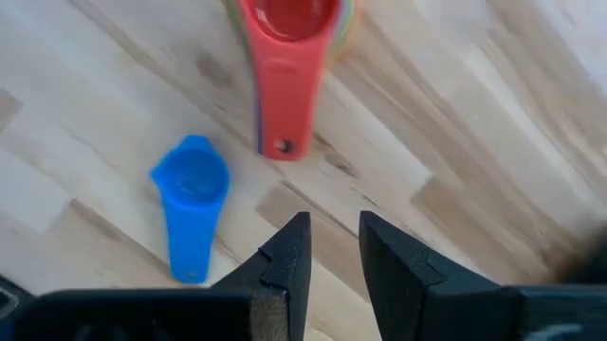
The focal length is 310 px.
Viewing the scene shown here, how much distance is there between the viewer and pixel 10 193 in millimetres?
248

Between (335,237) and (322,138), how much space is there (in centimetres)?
9.3

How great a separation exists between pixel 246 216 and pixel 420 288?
0.746ft

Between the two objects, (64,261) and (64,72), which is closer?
(64,72)

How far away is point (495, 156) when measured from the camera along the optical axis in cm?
28.9

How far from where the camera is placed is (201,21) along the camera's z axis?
0.238m

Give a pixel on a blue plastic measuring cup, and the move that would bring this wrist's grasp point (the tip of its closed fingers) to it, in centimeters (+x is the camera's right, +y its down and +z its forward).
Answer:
(192, 207), offset (-10.4, 1.1, 13.5)

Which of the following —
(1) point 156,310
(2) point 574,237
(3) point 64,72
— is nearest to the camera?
(1) point 156,310

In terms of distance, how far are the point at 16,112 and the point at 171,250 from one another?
0.524ft

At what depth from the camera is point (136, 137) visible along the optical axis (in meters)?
0.250

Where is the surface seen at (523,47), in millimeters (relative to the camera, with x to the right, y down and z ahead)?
(190, -109, 271)

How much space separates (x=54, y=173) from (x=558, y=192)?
1.511 ft

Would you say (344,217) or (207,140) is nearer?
(207,140)

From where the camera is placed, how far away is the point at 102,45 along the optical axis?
0.768 feet

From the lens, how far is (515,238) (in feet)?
1.015

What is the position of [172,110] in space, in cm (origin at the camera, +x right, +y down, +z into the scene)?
(-11.1, -4.9, 24.9)

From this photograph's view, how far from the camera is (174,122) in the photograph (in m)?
0.251

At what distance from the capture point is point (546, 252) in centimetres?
31.7
